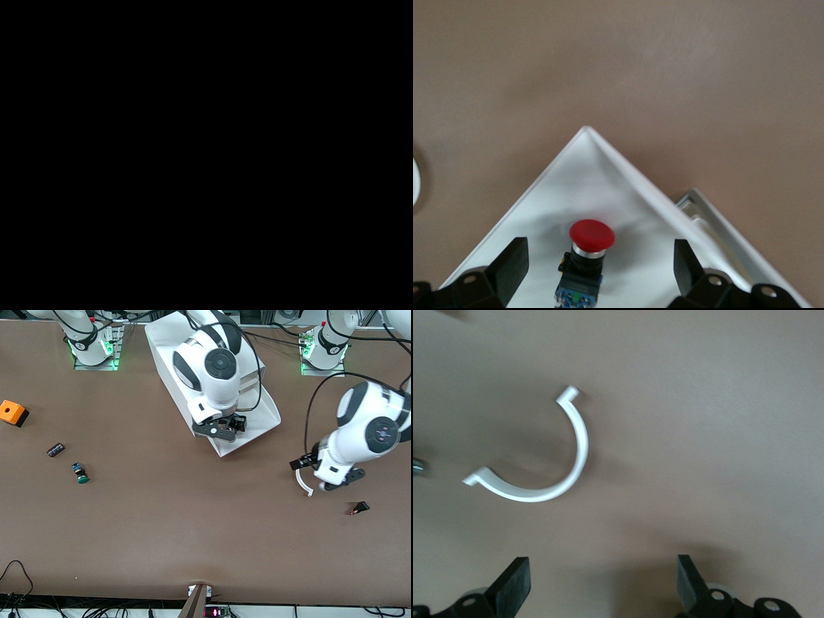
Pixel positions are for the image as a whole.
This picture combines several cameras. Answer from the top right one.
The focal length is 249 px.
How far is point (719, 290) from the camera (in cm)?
9.8
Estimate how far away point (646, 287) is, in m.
0.236
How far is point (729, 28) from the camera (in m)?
0.331
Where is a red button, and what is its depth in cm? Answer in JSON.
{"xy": [591, 234], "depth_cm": 20.4}
